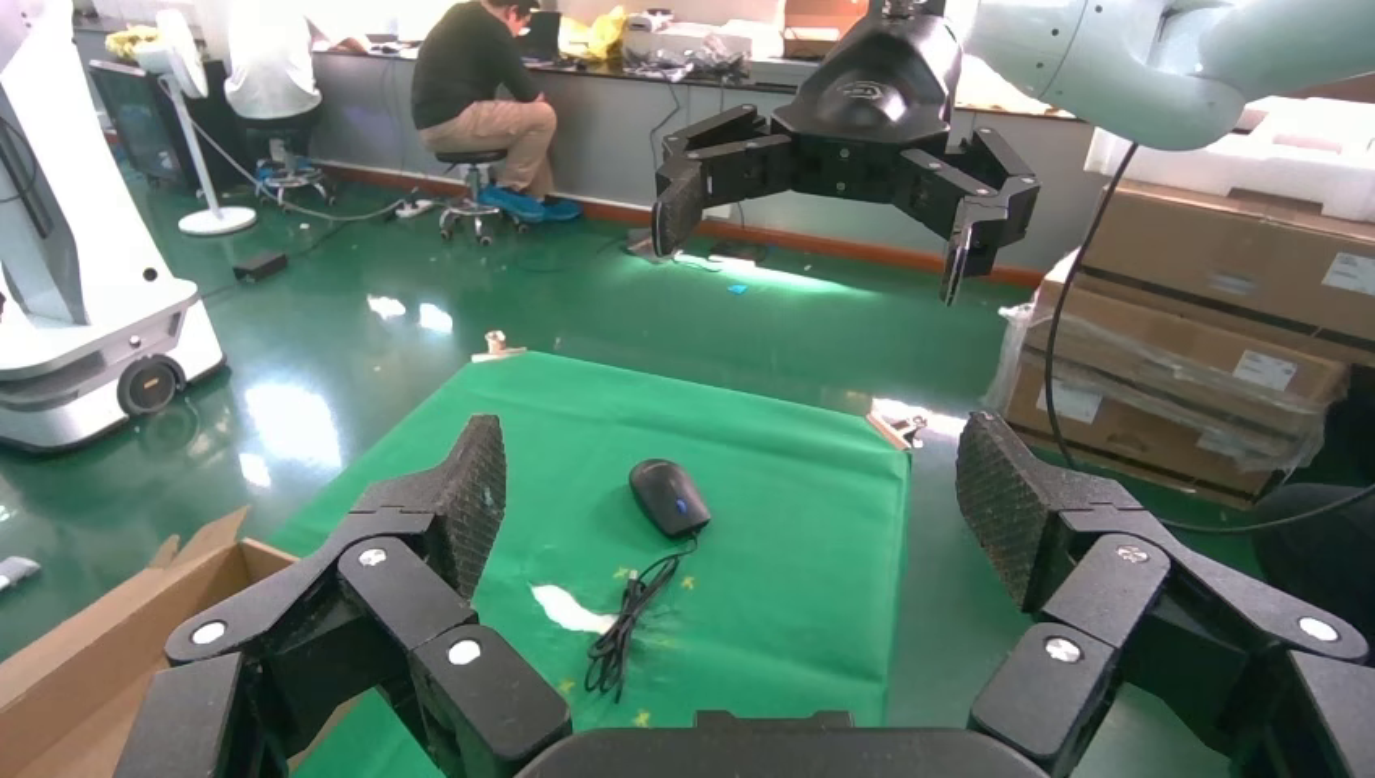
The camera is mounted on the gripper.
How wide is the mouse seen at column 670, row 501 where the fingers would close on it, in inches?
about 2.6 in
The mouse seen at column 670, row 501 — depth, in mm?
about 787 mm
